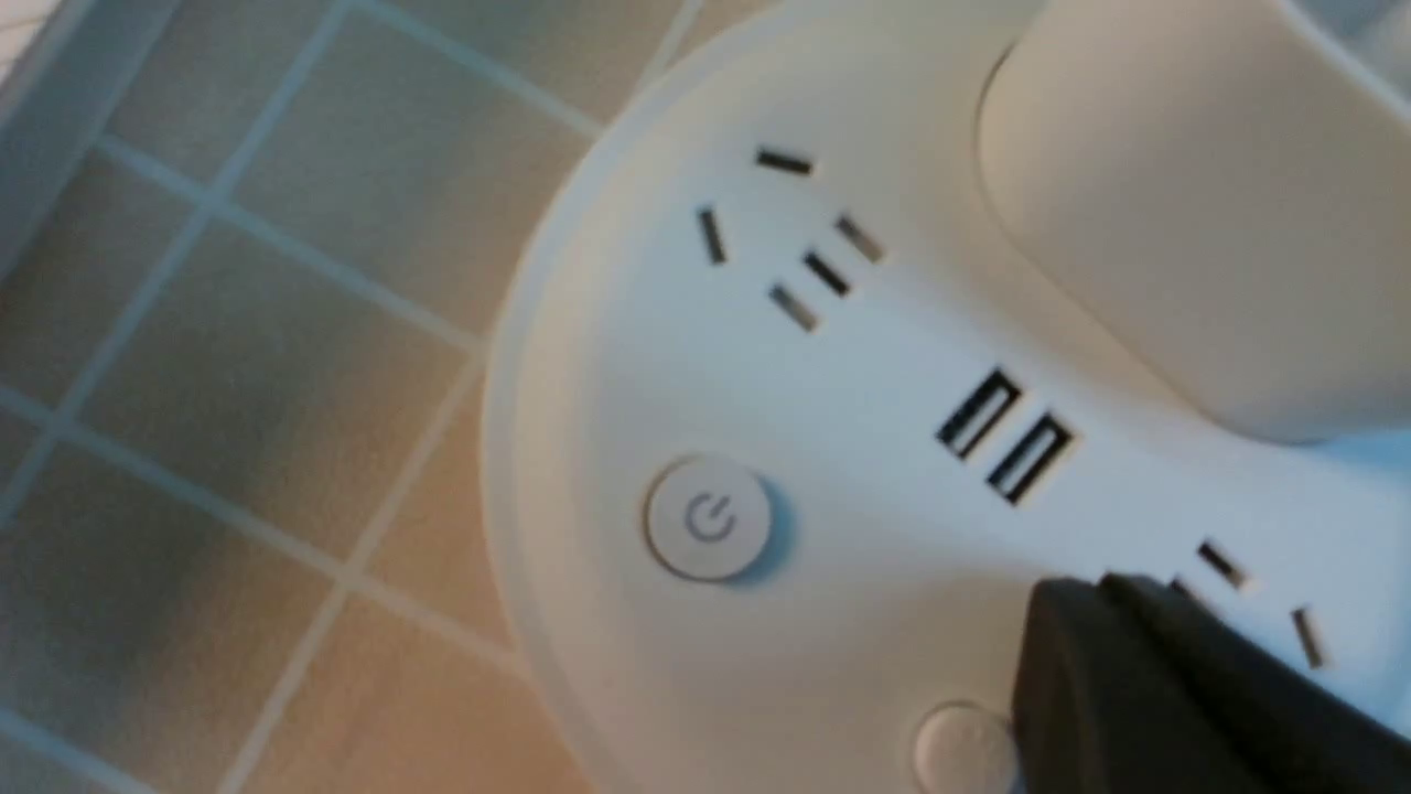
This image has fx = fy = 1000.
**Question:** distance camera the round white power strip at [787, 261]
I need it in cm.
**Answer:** 12.8 cm

